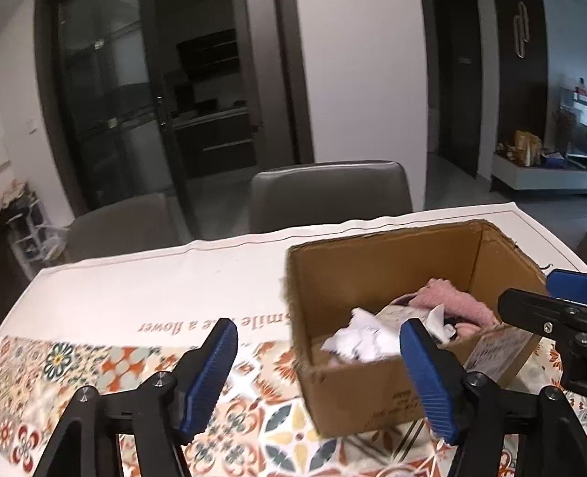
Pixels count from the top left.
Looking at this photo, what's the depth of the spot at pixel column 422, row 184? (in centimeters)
about 144.3 centimeters
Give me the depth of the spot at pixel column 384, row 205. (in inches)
about 24.5 inches
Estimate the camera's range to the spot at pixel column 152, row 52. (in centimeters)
about 111.9 centimeters
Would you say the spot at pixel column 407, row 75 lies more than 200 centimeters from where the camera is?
no
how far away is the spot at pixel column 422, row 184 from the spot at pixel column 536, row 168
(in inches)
about 52.6 inches
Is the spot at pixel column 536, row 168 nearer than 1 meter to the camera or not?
no
